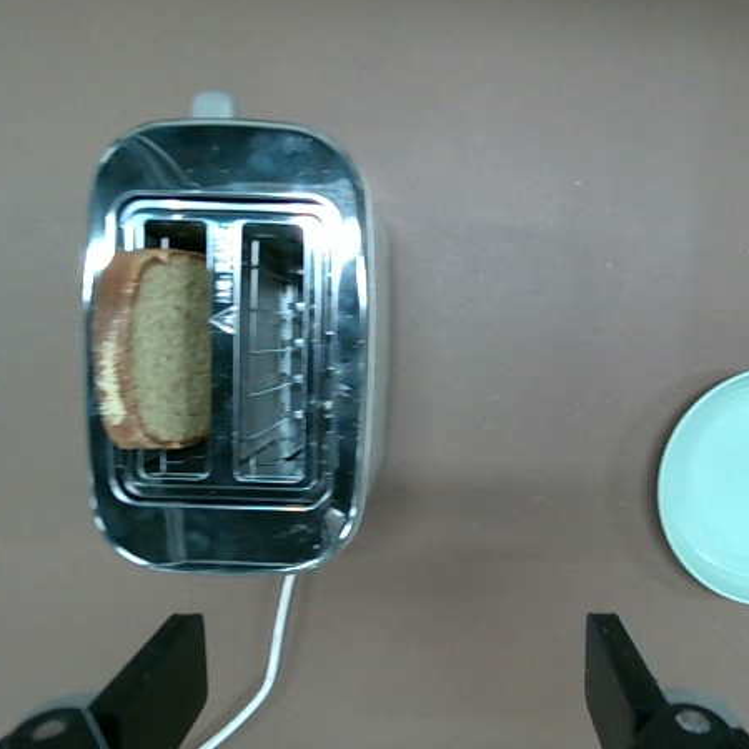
Operator: the bread slice at (153, 292) relative to the jaws, all three axes please
Measure in mm.
Robot: left: 131mm; up: 94mm; forward: 164mm
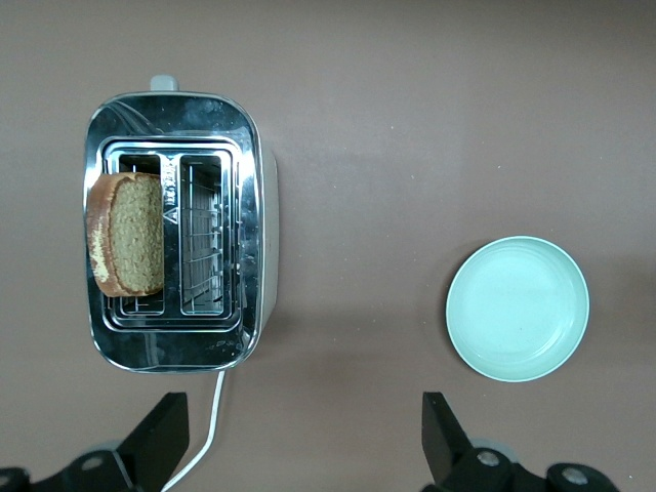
Operator: the bread slice at (124, 202) relative to the jaws, all three axes please
Measure in mm.
Robot: left: 155mm; up: 87mm; forward: 159mm
